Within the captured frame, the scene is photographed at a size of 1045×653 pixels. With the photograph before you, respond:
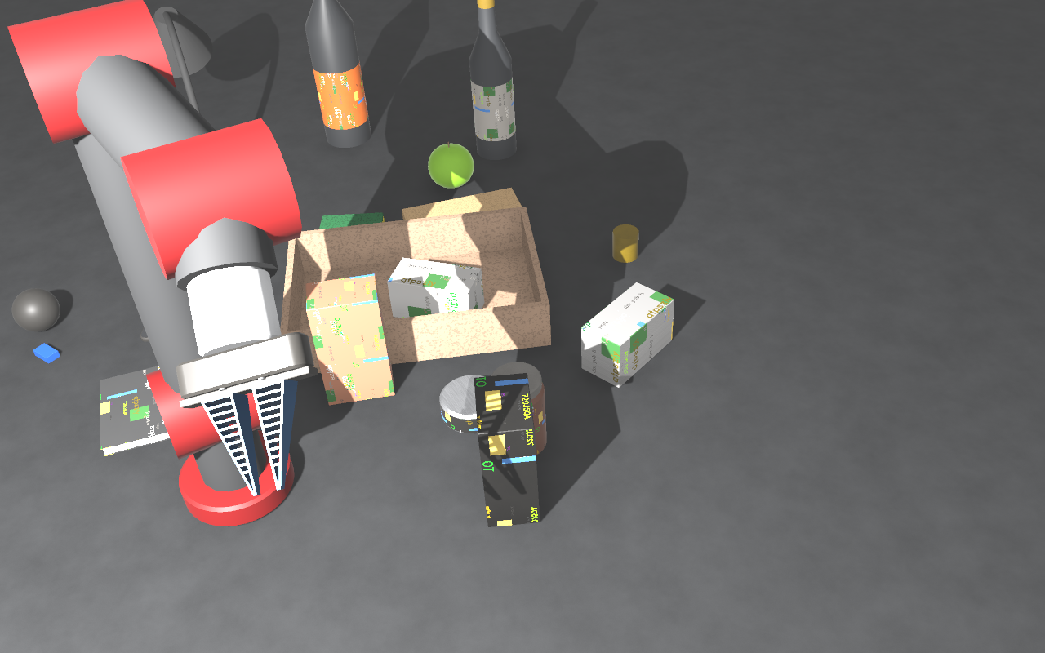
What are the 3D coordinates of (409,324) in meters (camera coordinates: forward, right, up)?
(1.394, -0.159, 0.003)

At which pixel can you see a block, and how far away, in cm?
(46, 353), 147.7 cm

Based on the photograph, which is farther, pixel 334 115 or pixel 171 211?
pixel 334 115

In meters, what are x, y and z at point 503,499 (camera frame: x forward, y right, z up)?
(1.168, -0.023, -0.203)

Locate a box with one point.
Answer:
(627, 334)

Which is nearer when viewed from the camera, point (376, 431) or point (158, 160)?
point (158, 160)

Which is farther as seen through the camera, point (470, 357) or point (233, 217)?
point (470, 357)

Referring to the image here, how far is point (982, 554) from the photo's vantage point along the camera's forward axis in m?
1.134

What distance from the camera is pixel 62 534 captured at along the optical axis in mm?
1223

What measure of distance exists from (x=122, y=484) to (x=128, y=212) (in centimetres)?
47.4

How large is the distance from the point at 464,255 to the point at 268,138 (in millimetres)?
836

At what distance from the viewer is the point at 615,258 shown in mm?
1603

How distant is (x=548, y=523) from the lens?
119.9 cm

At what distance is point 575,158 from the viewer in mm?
1858

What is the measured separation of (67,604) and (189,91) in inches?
35.28

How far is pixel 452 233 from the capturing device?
5.268 feet

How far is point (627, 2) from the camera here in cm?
241.9

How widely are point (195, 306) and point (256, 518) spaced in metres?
0.505

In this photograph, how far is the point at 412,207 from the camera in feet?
5.530
